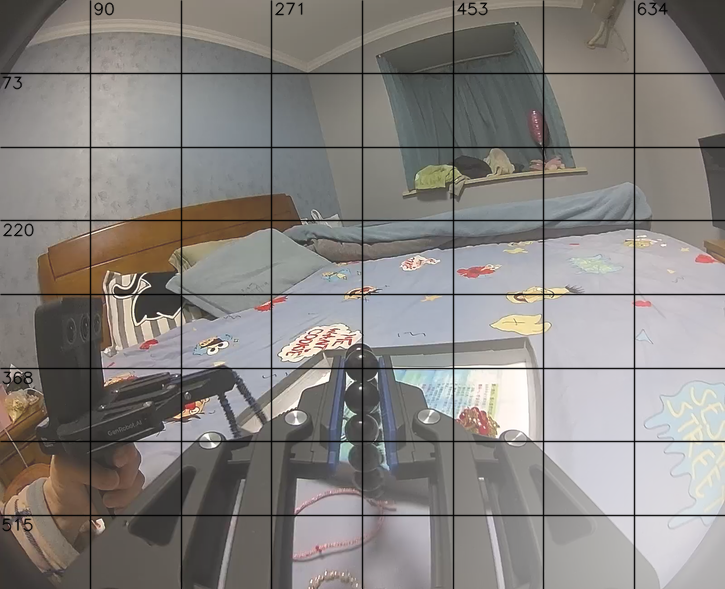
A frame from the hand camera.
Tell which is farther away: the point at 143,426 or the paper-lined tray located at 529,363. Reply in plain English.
Between the point at 143,426 and the paper-lined tray located at 529,363, the greater distance from the camera belongs to the paper-lined tray located at 529,363.
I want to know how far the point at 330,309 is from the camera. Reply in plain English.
The point at 330,309 is at a depth of 0.730 metres.
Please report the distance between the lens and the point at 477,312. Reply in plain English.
The distance from the camera to the point at 477,312 is 0.473 metres.
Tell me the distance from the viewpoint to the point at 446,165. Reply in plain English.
As far as I can tell, the point at 446,165 is 2.101 metres from the camera.
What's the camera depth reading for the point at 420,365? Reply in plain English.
From where the picture was taken, the point at 420,365 is about 0.346 metres away.
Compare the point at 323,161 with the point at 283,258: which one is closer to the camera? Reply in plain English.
Depth-wise, of the point at 323,161 and the point at 283,258, the nearer is the point at 283,258.
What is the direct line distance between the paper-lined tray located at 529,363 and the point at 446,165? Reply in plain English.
Going straight from the paper-lined tray located at 529,363 to the point at 446,165 covers 2.269 metres.
